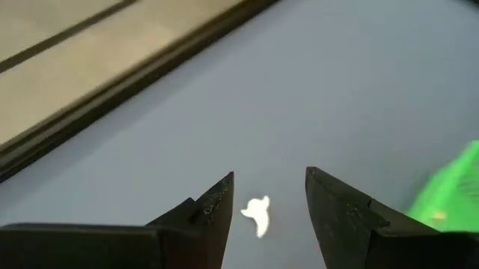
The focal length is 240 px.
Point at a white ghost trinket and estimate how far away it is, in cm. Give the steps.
Pixel: (255, 211)
Edge pixels: (251, 199), (268, 225)
Size in the image = √((268 − 251)² + (225 − 199)²) = 31 px
Physical size ≈ 2.8 cm
Depth = focal length × physical size ÷ size in the image = 240 × 2.8 ÷ 31 = 21.7 cm
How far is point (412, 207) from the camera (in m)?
0.238
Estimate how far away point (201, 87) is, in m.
0.288
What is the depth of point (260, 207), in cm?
22.8
